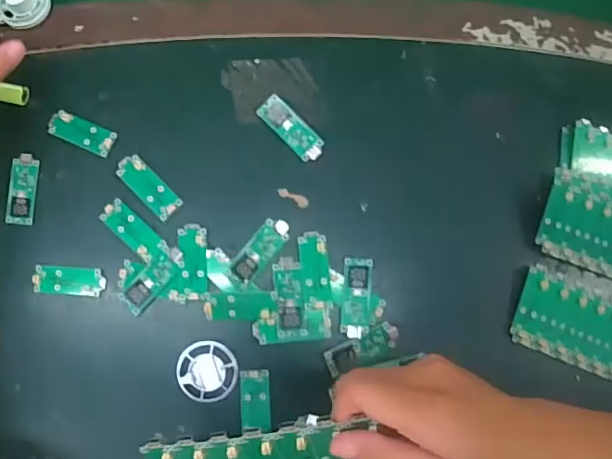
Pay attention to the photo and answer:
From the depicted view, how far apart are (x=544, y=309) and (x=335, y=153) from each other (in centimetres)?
18.5

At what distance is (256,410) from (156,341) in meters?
0.08

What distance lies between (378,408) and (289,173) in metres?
0.18

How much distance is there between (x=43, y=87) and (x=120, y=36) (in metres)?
0.07

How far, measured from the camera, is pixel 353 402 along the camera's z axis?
0.874 ft

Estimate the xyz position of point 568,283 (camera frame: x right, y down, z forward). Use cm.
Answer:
(19.5, 3.4, 38.5)

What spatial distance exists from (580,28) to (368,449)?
0.38 m

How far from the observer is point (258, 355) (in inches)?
14.47

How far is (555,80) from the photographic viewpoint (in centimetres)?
42.1

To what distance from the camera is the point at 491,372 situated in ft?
1.26

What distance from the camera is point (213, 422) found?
0.36 meters

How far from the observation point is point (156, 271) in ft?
1.21

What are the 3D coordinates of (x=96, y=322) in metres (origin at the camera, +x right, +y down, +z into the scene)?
(-0.138, 0.062, 0.361)

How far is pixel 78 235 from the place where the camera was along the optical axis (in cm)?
37.0

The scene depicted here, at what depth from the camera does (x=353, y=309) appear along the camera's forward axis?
0.37m

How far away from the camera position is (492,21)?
42.5 cm

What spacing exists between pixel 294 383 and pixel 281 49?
23.3 cm

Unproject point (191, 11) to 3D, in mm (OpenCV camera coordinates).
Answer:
(-77, -165, 406)
